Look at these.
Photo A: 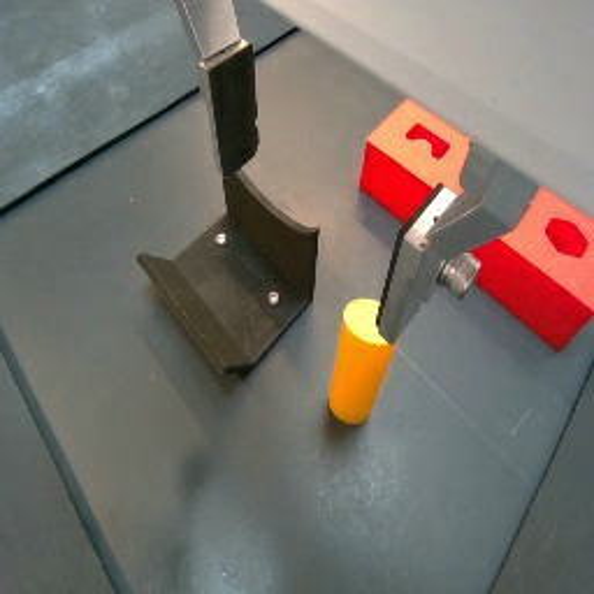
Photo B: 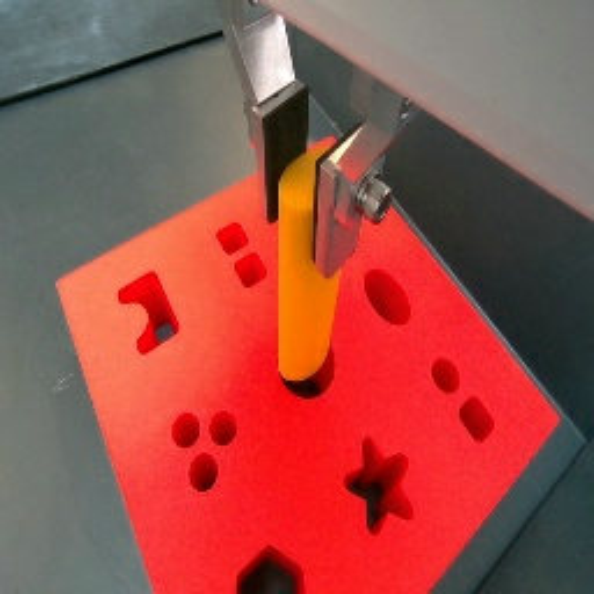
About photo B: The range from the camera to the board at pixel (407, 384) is 221 mm.
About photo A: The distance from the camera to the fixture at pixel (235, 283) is 343 mm.
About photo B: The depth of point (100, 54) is 400 mm.
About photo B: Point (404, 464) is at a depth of 204 mm.
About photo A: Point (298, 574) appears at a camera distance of 247 mm.
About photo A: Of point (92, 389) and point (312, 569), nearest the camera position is point (312, 569).
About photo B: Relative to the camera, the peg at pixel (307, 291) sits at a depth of 169 mm.
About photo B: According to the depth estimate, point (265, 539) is 180 mm from the camera.
